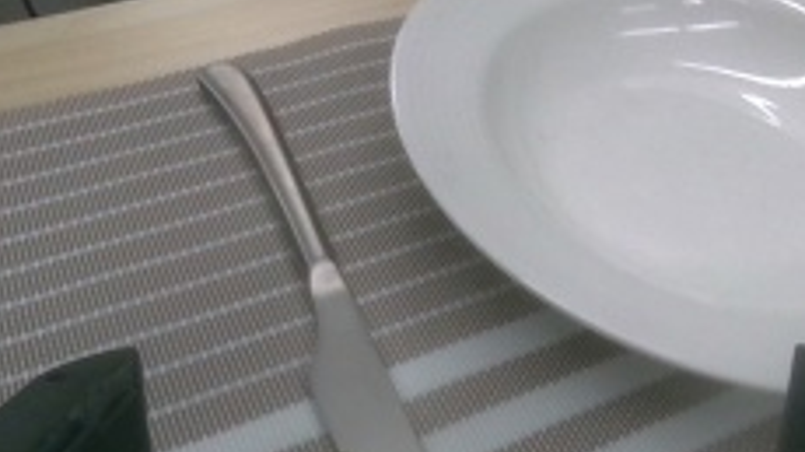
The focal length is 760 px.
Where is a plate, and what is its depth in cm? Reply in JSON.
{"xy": [747, 145], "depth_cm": 26.5}
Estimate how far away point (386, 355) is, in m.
0.211
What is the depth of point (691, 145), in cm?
26.4
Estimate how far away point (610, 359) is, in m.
0.214
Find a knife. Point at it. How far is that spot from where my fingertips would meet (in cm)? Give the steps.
Where the fingertips would meet: at (453, 387), depth ≈ 11.4 cm
Knife: at (362, 390), depth ≈ 20.2 cm
Ahead = object depth − fingertip depth = 20.2 − 11.4 = 8.8 cm
Right of the fingertips ≈ -1.7 cm
Down from the fingertips ≈ 0.7 cm
Straight-line distance = √(ahead² + right² + down²) = √(8.8² + (-1.7)² + 0.7²) = 9.0 cm
